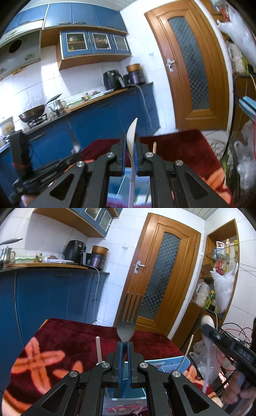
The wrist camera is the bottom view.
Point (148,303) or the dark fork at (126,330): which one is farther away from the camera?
Point (148,303).

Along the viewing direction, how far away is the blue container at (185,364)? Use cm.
18.8 cm.

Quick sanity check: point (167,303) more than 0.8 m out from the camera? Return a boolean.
True

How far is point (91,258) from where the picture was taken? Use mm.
1117 mm.

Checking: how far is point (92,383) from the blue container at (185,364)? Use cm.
21.5 cm.

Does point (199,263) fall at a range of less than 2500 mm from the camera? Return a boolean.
True

